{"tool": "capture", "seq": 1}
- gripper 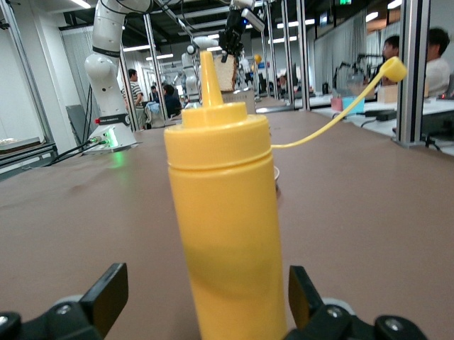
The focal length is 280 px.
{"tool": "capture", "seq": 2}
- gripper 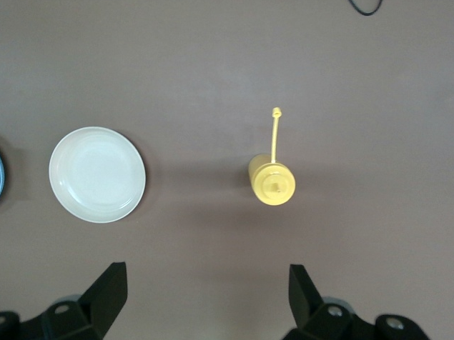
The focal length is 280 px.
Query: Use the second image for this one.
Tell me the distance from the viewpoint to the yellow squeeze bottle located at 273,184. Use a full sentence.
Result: Looking through the camera, the yellow squeeze bottle located at 273,184 is about 405 millimeters away.
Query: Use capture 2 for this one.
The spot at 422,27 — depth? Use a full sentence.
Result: The spot at 422,27 appears at a camera distance of 518 millimeters.
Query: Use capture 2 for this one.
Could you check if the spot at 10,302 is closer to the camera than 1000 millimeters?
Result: yes
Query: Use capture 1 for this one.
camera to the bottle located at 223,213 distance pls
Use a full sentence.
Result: Seen from the camera, the bottle located at 223,213 lies at a depth of 140 millimeters.
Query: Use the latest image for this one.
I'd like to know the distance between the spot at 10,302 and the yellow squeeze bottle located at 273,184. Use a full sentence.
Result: distance from the spot at 10,302 to the yellow squeeze bottle located at 273,184 is roughly 680 millimeters
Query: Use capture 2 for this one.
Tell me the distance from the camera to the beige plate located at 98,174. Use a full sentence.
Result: The picture puts the beige plate located at 98,174 at a depth of 577 millimeters.
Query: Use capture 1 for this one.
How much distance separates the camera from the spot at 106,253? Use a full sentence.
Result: The camera sees the spot at 106,253 at a depth of 352 millimeters.
